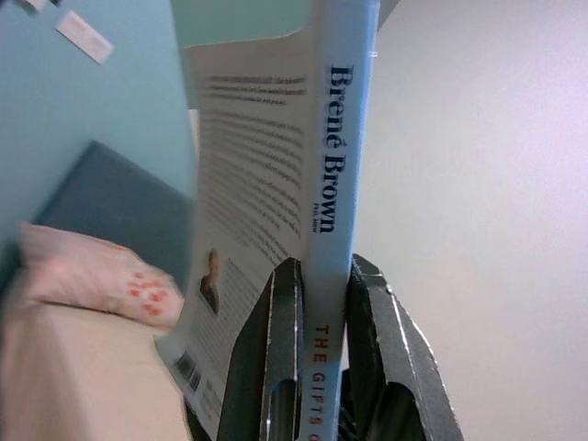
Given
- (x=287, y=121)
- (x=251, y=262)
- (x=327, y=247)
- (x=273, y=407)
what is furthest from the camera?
(x=251, y=262)

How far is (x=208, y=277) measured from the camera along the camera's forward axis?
192 mm

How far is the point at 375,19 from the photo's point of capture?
0.249 ft

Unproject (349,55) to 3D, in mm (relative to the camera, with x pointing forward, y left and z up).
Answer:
(73, -10, 33)

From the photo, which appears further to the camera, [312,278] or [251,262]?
[251,262]

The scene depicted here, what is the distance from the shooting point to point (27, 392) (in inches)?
35.17

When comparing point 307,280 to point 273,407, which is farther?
point 307,280

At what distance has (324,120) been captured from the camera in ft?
0.253

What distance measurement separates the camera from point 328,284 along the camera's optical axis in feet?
0.296

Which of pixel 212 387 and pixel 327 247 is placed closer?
pixel 327 247

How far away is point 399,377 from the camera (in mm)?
66

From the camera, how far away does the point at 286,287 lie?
8.7 centimetres

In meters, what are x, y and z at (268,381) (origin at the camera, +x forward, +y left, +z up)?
(0.069, 0.005, -0.029)

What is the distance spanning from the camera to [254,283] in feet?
0.490

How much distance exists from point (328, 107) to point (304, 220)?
0.084 feet

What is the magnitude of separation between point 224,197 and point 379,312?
0.115 m

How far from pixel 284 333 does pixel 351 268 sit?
25 millimetres

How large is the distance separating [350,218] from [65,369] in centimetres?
103.7

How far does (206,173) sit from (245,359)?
0.440 ft

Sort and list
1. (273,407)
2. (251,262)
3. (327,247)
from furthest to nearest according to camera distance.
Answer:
(251,262) → (327,247) → (273,407)

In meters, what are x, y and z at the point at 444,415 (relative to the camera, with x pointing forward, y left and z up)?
(0.062, -0.024, -0.032)

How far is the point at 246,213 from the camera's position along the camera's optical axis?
156 mm

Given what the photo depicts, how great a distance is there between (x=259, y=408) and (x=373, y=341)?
2.5cm
